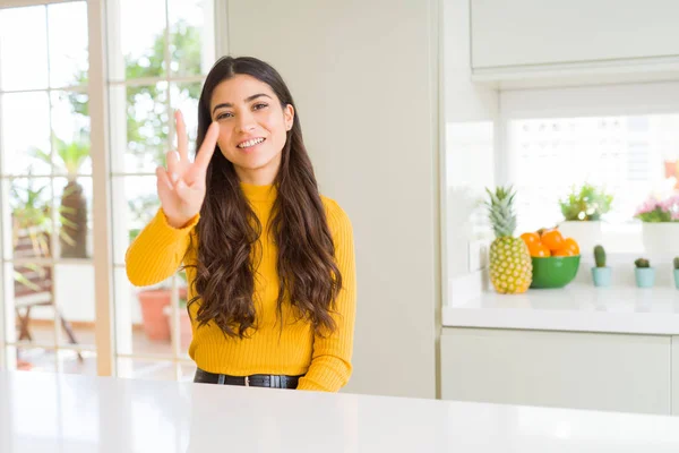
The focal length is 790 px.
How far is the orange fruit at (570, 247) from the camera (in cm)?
290.2
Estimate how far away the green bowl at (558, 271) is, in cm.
285.9
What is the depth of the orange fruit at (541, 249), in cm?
286.1
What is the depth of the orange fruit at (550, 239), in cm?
291.0
